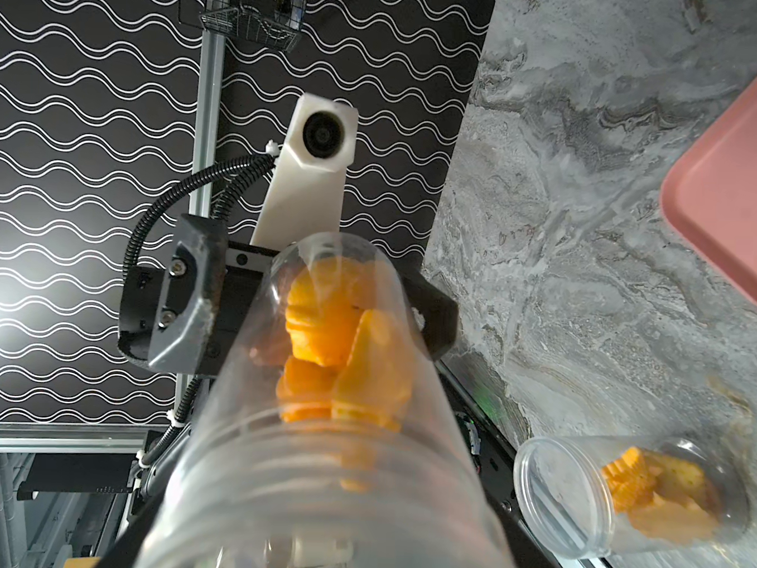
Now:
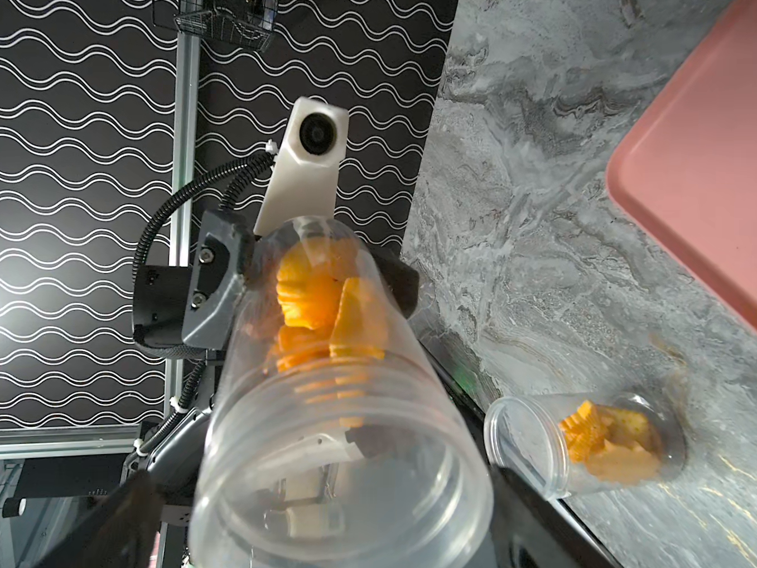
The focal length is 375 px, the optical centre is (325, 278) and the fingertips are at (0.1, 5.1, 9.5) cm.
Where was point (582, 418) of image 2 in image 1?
[627, 466]
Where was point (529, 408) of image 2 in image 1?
[567, 452]
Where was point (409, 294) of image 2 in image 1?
[446, 333]
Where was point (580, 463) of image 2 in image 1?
[622, 514]
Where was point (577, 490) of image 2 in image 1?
[621, 549]
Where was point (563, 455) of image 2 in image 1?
[608, 509]
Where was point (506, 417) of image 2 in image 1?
[537, 455]
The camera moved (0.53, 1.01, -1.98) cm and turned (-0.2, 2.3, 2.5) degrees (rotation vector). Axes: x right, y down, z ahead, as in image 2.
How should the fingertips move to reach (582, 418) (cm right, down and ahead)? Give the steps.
In image 1: (627, 466)
Lens distortion: small
Corrected for the turn = (627, 466) rotated by (0.2, -2.3, -2.5) degrees = (610, 446)
Shift in x = 610 - 582 = 28 px
Pixels from centre = 610 - 325 = 285 px
Depth = (focal length * move right - pixels from centre * move ahead) / shift = (375 * 0.53 - 285 * (-1.98)) / 28 = (198.75 - (-564.3)) / 28 = 763.05 / 28 = 27.3 cm
Right of the camera ~ 18.8 cm
Down from the camera ~ 9.5 cm
From the fingertips = (right, down, depth) - fingertips = (18.8, 9.5, 27.3) - (0.1, 5.1, 9.5) = (18.7, 4.4, 17.8) cm
If I closed now, would that point be between the fingertips? no
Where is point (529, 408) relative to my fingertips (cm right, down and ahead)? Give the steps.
In image 1: (567, 452)
Lens distortion: small, but non-square pixels can throw off triangulation
Depth by eye ~ 26.0 cm
Right of the camera ~ 14.2 cm
Down from the camera ~ 8.4 cm
From the fingertips = (right, down, depth) - fingertips = (14.2, 8.4, 26.0) - (0.1, 5.1, 9.5) = (14.1, 3.3, 16.5) cm
If I closed now, would that point be between the fingertips? no
